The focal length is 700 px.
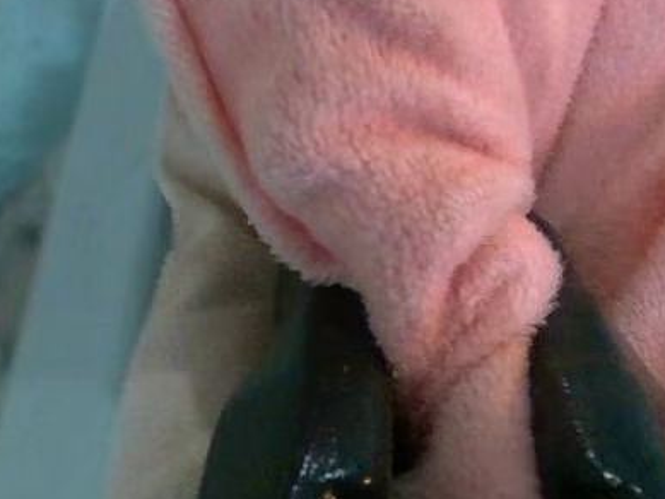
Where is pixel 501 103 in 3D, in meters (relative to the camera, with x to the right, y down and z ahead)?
(0.017, -0.015, 0.068)

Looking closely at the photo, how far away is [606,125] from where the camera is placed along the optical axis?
8.7 centimetres

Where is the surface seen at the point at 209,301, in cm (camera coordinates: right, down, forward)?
(-1.8, 0.8, 10.4)

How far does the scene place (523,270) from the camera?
6.6cm

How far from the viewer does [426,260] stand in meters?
0.062

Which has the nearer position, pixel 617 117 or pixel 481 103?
pixel 481 103

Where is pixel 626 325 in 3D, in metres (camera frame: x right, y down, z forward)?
(0.034, 0.009, 0.079)

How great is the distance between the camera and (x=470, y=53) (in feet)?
0.220

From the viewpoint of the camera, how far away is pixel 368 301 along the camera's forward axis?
0.217ft

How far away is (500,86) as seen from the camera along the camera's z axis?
0.226 ft

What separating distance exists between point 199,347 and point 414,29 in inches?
2.24

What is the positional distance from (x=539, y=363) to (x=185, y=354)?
2.16 inches

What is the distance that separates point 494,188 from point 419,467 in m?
0.028

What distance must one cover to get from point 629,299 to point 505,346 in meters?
0.025

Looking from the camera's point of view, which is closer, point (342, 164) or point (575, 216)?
point (342, 164)

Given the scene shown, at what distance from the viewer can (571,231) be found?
0.291 ft

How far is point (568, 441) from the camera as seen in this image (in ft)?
0.197

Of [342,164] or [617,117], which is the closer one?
[342,164]

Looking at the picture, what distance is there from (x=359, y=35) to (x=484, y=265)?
2.5 centimetres

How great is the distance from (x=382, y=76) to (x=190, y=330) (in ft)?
0.178

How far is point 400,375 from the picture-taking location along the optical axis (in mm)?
66
